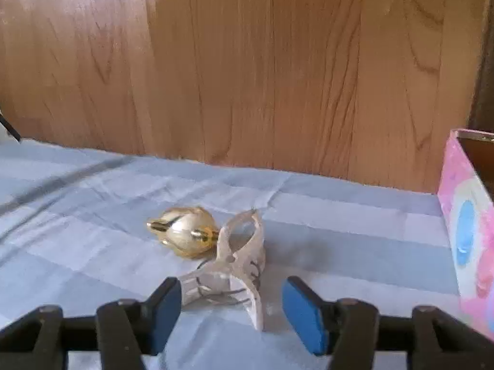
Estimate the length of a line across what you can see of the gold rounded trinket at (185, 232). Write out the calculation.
Real span ≈ 3.7 cm
Edge pixels: (170, 248), (207, 211)
Apparent span = √((207 - 170)² + (248 - 211)²) = 52 px
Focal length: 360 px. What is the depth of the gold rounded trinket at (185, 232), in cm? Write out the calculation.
Distance from the camera = focal length × real span / apparent span = 360 × 3.7 / 52 = 25.6 cm
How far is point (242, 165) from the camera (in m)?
0.432
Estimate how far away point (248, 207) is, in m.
0.320
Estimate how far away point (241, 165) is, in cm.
43.3
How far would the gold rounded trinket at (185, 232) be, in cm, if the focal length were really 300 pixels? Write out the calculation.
Distance from the camera = focal length × real span / apparent span = 300 × 3.7 / 52 = 21.3 cm
